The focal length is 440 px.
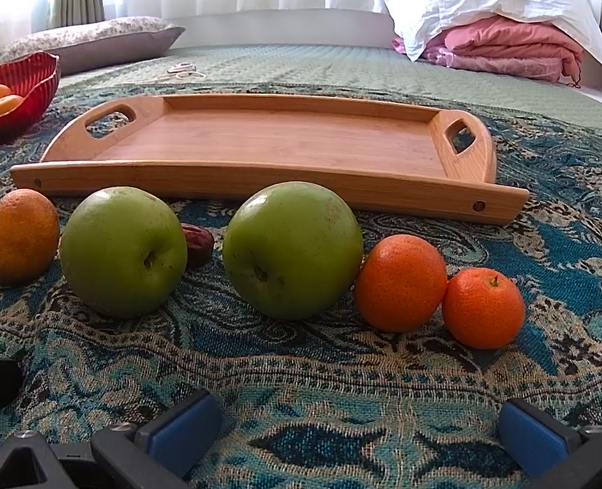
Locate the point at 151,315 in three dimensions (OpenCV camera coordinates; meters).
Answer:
(-0.066, 0.029, 0.187)

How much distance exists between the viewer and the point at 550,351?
0.535ft

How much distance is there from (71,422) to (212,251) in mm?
117

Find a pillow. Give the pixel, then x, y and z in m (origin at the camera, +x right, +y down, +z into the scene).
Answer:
[95,38], at (-0.680, -0.675, 1.238)

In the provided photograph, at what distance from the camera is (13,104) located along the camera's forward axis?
1.647 ft

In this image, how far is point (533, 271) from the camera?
0.221 m

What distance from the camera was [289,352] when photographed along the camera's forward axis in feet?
0.556

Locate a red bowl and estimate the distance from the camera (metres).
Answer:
(35,74), 0.605 metres

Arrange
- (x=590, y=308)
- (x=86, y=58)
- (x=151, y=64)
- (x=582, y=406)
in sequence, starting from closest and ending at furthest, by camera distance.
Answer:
(x=582, y=406), (x=590, y=308), (x=151, y=64), (x=86, y=58)

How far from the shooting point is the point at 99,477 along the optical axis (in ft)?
0.250

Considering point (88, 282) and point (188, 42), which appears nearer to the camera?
point (88, 282)

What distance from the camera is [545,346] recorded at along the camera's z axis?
0.166 m

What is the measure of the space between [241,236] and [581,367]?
0.489ft

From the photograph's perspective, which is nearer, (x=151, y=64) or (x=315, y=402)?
(x=315, y=402)

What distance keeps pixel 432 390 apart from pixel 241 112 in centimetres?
41.4

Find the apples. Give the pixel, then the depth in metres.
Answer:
[123, 252], 0.171 metres

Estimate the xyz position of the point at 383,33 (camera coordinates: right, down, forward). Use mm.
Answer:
(298, -844, 1619)

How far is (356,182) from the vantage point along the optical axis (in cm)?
27.1

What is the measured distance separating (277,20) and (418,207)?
163.1cm

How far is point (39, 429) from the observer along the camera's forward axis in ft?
0.416

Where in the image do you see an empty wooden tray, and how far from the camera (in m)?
(269, 143), 0.375 m
